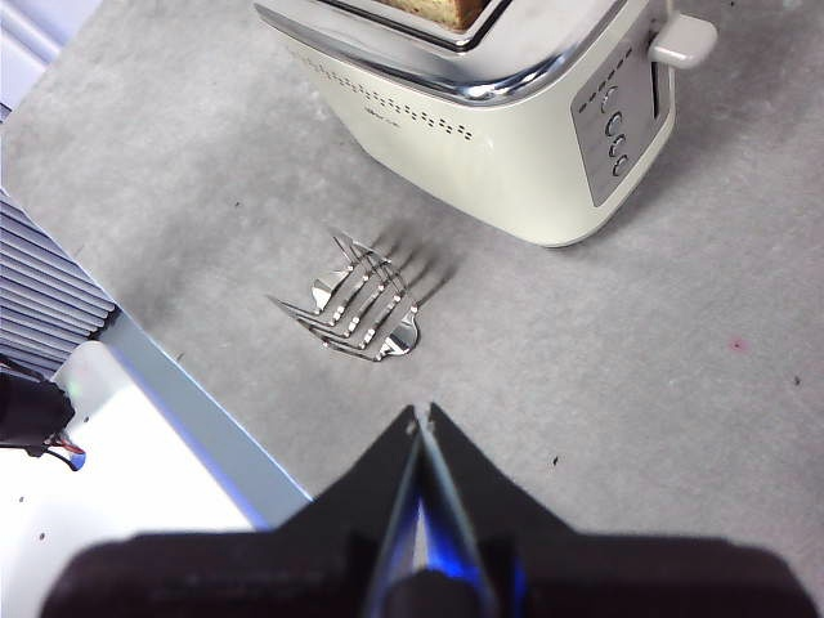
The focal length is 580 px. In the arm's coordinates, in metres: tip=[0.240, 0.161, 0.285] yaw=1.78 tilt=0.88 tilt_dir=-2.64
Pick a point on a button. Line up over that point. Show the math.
Button: at (616, 121)
Going straight down, the gripper lands at: (566, 545)
Error right in the image ≈ 0.062 m
Error up in the image ≈ 0.209 m
Image right, in the arm's axes = (cos(yaw), sin(yaw)) = (cos(1.78), sin(1.78)) = (-0.208, 0.978)
Image up, in the arm's axes = (-sin(yaw), cos(yaw)) = (-0.978, -0.208)
Move = error right · image right + error up · image up = 0.062 · (-0.208, 0.978) + 0.209 · (-0.978, -0.208) = (-0.217, 0.017) m
New position = tip + move = (0.240, 0.161) + (-0.217, 0.017) = (0.023, 0.178) m
Distance to move = √((-0.217)² + 0.017²) = 0.218 m
Lined up to begin with (within 0.02 m)? 0.218 ≥ 0.02, so no
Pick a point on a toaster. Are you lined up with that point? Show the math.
Toaster: at (528, 116)
Going straight down, the gripper lands at: (566, 545)
Error right in the image ≈ 0.018 m (measured in the arm's xy plane; from this camera angle, the point appears left of the landing spot)
Error up in the image ≈ 0.182 m
Image right, in the arm's axes = (cos(yaw), sin(yaw)) = (cos(1.78), sin(1.78)) = (-0.208, 0.978)
Image up, in the arm's axes = (-sin(yaw), cos(yaw)) = (-0.978, -0.208)
Move = error right · image right + error up · image up = 0.018 · (-0.208, 0.978) + 0.182 · (-0.978, -0.208) = (-0.182, -0.020) m
New position = tip + move = (0.240, 0.161) + (-0.182, -0.020) = (0.058, 0.141) m
Distance to move = √((-0.182)² + (-0.020)²) = 0.183 m
Lined up (within 0.02 m)? 0.183 ≥ 0.02, so no
